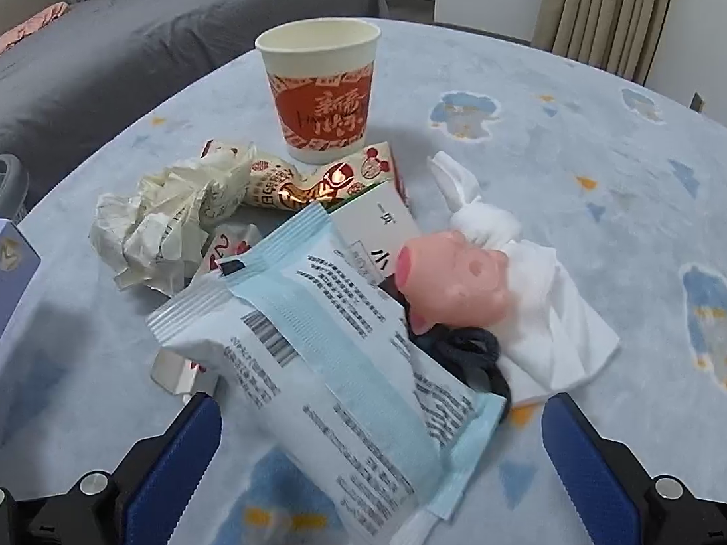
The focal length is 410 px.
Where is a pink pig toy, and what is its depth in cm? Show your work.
Position in the image: (453, 281)
Edges: (447, 231), (457, 326)
Apparent span = √((457 − 447)² + (326 − 231)²) = 96 px
Actual span ≈ 3.5 cm
Distance from the camera = focal length × actual span ÷ apparent span = 410 × 3.5 ÷ 96 = 14.9 cm
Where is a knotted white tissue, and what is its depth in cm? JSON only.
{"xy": [552, 338], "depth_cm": 15.0}
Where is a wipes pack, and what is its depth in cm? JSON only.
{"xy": [379, 425], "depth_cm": 11.4}
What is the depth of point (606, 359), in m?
0.163
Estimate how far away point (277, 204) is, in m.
0.195
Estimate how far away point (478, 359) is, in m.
0.147
